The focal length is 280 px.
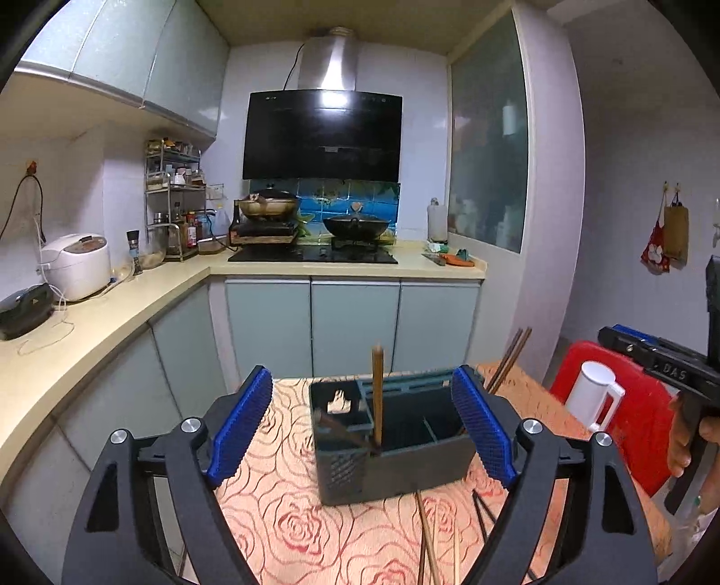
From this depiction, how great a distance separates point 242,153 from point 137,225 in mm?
741

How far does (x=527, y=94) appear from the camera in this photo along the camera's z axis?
669mm

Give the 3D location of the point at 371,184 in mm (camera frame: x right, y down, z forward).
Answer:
(67, -655, 1498)

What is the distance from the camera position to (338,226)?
1207 millimetres

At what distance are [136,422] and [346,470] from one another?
62.0cm

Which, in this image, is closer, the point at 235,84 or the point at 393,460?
the point at 393,460

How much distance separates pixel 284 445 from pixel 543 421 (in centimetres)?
48.4

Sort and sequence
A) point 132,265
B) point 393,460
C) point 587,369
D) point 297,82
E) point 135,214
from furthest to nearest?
1. point 297,82
2. point 135,214
3. point 132,265
4. point 587,369
5. point 393,460

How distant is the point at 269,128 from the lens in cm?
121.4

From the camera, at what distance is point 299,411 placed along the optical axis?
46.4 centimetres

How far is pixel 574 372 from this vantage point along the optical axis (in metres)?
0.741

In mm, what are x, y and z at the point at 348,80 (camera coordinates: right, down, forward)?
(-60, -1212, 1191)

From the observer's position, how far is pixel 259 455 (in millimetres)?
355

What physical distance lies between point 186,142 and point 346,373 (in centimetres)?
151.2

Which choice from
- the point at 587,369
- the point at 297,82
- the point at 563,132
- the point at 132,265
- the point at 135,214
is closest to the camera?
the point at 587,369

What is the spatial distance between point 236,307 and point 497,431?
1159mm

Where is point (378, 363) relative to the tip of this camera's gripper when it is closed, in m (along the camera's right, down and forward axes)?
(0.012, 0.006, 0.042)

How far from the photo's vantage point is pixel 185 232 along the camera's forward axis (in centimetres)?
115.4

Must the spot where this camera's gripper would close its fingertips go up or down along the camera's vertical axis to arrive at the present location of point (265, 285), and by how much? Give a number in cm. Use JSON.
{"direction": "up", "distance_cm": 8.7}

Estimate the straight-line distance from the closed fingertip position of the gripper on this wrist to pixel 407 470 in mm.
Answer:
231

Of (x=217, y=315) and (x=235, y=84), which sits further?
(x=235, y=84)

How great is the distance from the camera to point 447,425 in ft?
1.058

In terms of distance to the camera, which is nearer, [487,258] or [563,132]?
[563,132]

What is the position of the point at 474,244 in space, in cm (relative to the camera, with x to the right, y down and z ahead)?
(55.8, -26.2, 124.0)

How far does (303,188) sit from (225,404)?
1.556 meters

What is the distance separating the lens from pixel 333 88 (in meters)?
1.202

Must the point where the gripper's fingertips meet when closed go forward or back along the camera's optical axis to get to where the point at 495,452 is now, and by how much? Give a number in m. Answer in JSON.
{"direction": "back", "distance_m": 0.061}
